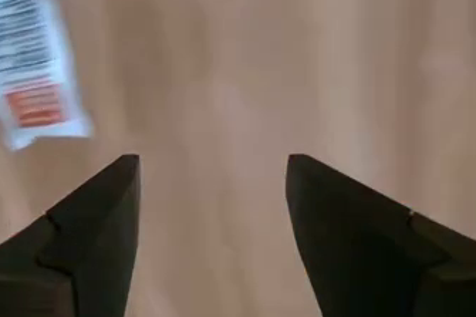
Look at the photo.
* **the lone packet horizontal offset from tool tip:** left: 6.4 cm
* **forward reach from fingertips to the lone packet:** 6.5 cm
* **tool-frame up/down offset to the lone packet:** up: 0.6 cm
